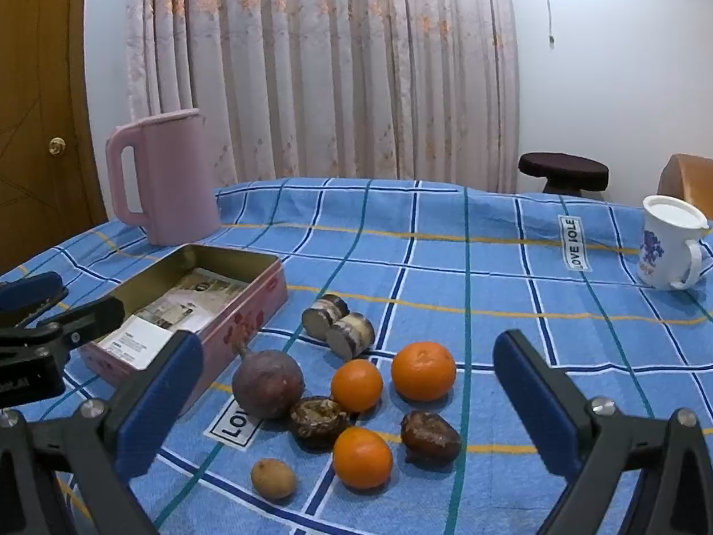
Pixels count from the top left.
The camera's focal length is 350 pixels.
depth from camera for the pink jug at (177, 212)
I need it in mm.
526
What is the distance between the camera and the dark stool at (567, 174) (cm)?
174
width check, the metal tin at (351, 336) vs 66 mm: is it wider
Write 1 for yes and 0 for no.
0
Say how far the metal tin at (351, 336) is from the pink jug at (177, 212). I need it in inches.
16
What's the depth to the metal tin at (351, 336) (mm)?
271
